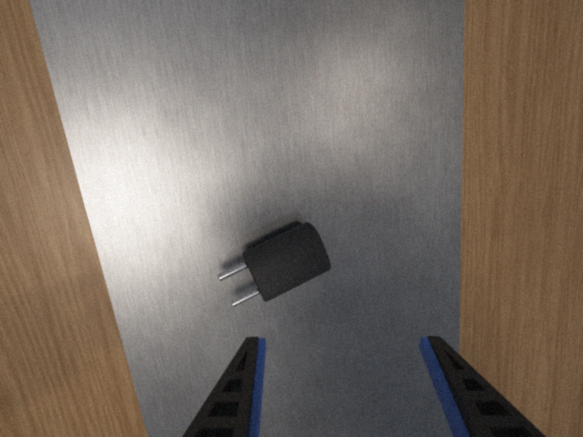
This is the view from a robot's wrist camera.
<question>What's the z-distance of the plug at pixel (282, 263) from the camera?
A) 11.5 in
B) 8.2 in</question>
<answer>B</answer>
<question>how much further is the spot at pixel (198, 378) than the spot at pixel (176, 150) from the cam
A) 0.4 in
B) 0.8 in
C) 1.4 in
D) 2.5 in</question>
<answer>C</answer>
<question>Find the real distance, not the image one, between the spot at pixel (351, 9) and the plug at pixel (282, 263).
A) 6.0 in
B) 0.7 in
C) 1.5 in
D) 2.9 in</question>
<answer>A</answer>
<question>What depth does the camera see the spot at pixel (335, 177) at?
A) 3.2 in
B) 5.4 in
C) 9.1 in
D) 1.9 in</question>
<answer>C</answer>
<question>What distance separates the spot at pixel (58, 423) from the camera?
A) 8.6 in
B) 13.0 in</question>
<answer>A</answer>
